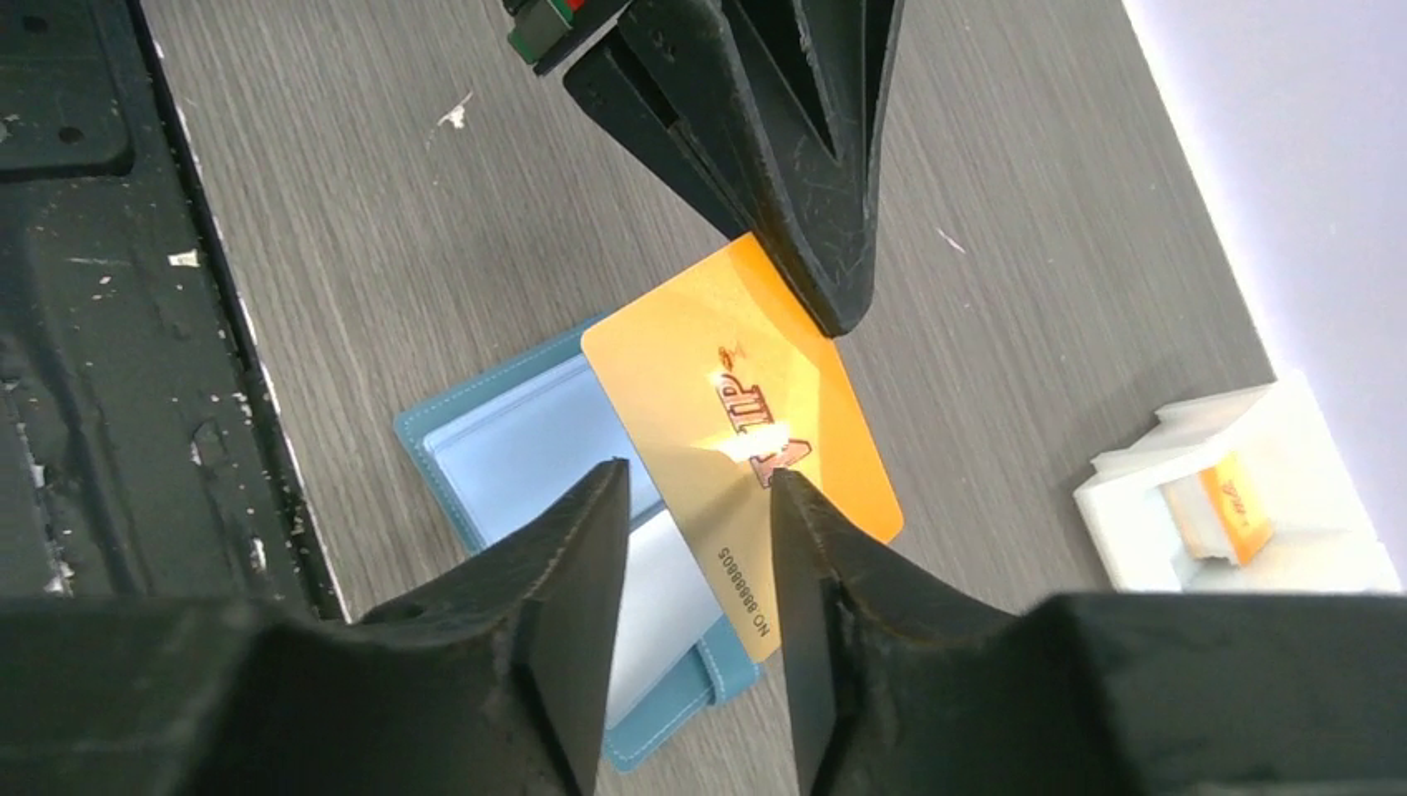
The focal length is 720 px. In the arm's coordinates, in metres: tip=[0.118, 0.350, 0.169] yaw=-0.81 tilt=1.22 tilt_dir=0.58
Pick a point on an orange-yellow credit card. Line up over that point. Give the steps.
Orange-yellow credit card: pixel (747, 390)
Going straight down, the gripper lands at: (692, 481)
Gap right in the picture ≈ 0.009 m
Gap up in the picture ≈ 0.019 m
Picture right, in the arm's axes = (cos(yaw), sin(yaw)) = (cos(-0.81), sin(-0.81)) = (0.689, -0.724)
Picture up, in the arm's axes = (-sin(yaw), cos(yaw)) = (0.724, 0.689)
Move = gap right × picture right + gap up × picture up = 0.009 × (0.689, -0.724) + 0.019 × (0.724, 0.689) = (0.020, 0.007) m
New position = tip + move = (0.118, 0.350) + (0.020, 0.007) = (0.138, 0.357) m
Length of the move = √(0.020² + 0.007²) = 0.021 m
Lined up to begin with (within 0.02 m)? 0.021 ≥ 0.02, so no
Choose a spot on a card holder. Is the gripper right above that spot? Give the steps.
Card holder: pixel (500, 438)
Going straight down, the gripper lands at: (692, 481)
Gap right in the picture ≈ -0.015 m
Gap up in the picture ≈ 0.038 m
Picture right, in the arm's axes = (cos(yaw), sin(yaw)) = (cos(-0.81), sin(-0.81)) = (0.689, -0.724)
Picture up, in the arm's axes = (-sin(yaw), cos(yaw)) = (0.724, 0.689)
Move = gap right × picture right + gap up × picture up = -0.015 × (0.689, -0.724) + 0.038 × (0.724, 0.689) = (0.017, 0.037) m
New position = tip + move = (0.118, 0.350) + (0.017, 0.037) = (0.135, 0.387) m
Length of the move = √(0.017² + 0.037²) = 0.041 m
Lined up (within 0.02 m)? 0.041 ≥ 0.02, so no
